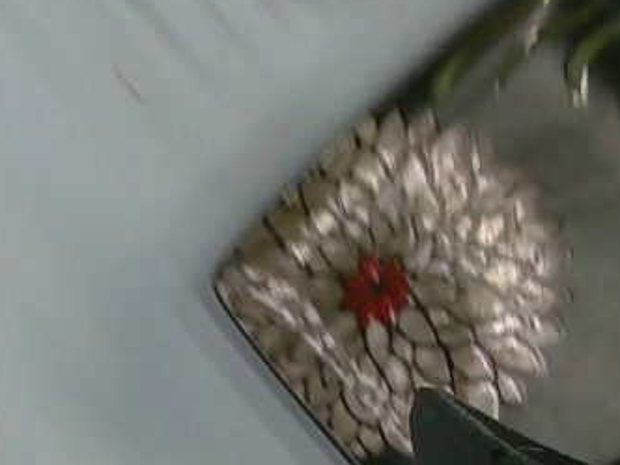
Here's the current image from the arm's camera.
### How far is the spot at pixel (x=208, y=88) from where the picture was taken?
Approximately 33.4 cm

### Quick one: depth of the spot at pixel (x=361, y=288)?
Approximately 30.4 cm

### How much distance lies between the spot at pixel (x=2, y=148) and the spot at pixel (x=361, y=288), point to point?
Approximately 18.7 cm

### For this photo, is the spot at pixel (x=393, y=348) or the spot at pixel (x=2, y=148) closer to the camera?
The spot at pixel (x=393, y=348)

### I'd like the distance from the camera to the spot at pixel (x=161, y=154).
Approximately 33.6 cm

### The spot at pixel (x=71, y=19) is how far from the camera?
Approximately 34.5 cm

### Give me the depth of the spot at pixel (x=81, y=337).
Approximately 34.0 cm

